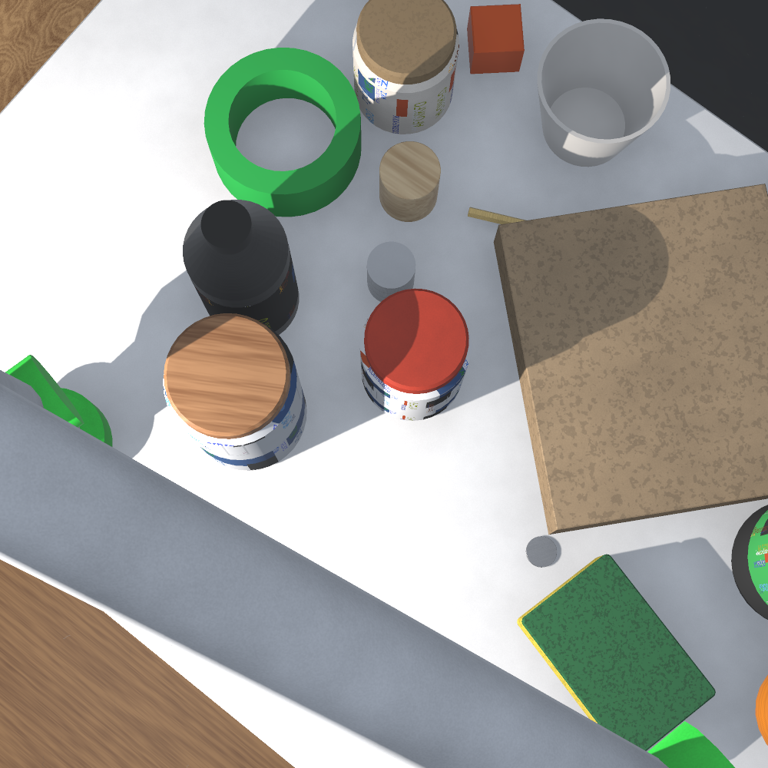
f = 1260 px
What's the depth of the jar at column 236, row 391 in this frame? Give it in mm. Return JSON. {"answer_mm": 757}
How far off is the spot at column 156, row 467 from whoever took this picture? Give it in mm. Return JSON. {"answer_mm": 888}
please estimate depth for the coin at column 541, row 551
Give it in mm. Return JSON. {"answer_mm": 876}
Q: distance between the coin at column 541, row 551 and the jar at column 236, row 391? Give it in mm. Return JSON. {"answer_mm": 257}
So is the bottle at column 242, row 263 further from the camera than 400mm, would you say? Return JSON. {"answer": true}
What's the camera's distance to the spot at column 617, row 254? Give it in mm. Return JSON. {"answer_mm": 878}
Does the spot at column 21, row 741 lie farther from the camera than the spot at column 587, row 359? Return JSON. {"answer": true}
